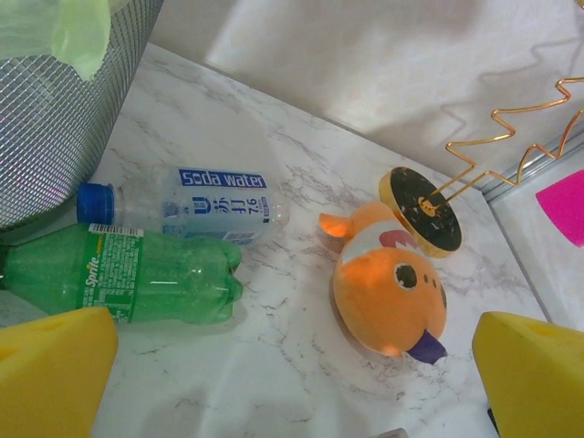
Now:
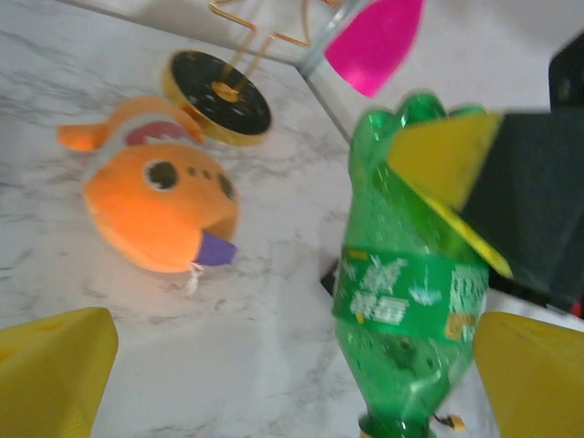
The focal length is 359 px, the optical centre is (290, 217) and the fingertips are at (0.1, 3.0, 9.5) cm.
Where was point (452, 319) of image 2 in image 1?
out of view
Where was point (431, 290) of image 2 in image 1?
out of view
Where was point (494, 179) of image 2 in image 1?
out of view
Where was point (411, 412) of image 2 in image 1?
out of view
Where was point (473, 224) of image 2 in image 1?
out of view
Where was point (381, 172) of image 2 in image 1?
out of view
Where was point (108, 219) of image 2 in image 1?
[354, 296]
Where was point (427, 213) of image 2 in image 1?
out of view
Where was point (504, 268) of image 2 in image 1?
out of view
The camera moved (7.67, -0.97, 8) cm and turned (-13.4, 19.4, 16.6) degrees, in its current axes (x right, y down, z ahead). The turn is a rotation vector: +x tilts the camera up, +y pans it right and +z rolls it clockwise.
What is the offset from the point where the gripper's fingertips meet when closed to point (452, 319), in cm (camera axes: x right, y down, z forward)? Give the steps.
Same point in image 1: out of view, so can't triangulate
Depth by eye ≈ 13.4 cm
Right of the camera = (x − centre x) × depth ÷ focal length = (452 − 290) × 13.4 ÷ 359 = 6.0 cm
Down from the camera = (y − centre y) × depth ÷ focal length = (319 − 217) × 13.4 ÷ 359 = 3.8 cm
Offset = (right, down, depth) − fingertips = (6.0, 3.8, 13.4) − (0.1, 3.0, 9.5) = (5.9, 0.8, 3.9) cm
Between the fingers? no
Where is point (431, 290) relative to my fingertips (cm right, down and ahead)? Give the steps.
Same point in image 1: out of view, so can't triangulate
Depth by eye ≈ 13.3 cm
Right of the camera = (x − centre x) × depth ÷ focal length = (431 − 290) × 13.3 ÷ 359 = 5.2 cm
Down from the camera = (y − centre y) × depth ÷ focal length = (290 − 217) × 13.3 ÷ 359 = 2.7 cm
Offset = (right, down, depth) − fingertips = (5.2, 2.7, 13.3) − (0.1, 3.0, 9.5) = (5.1, -0.3, 3.8) cm
Between the fingers? no
